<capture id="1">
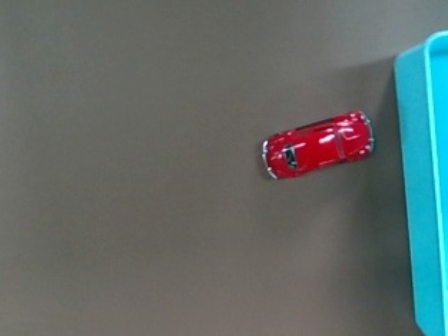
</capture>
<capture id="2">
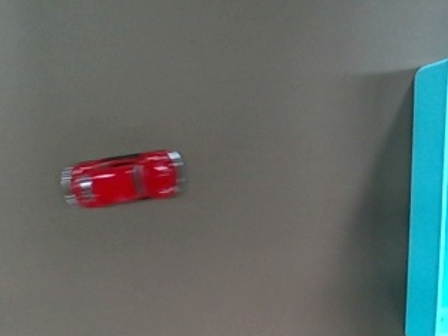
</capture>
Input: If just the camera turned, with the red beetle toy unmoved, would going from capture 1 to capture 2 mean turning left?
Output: No.
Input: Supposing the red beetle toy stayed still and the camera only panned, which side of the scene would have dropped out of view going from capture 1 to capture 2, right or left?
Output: Left.
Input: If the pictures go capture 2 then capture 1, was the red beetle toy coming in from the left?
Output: Yes.
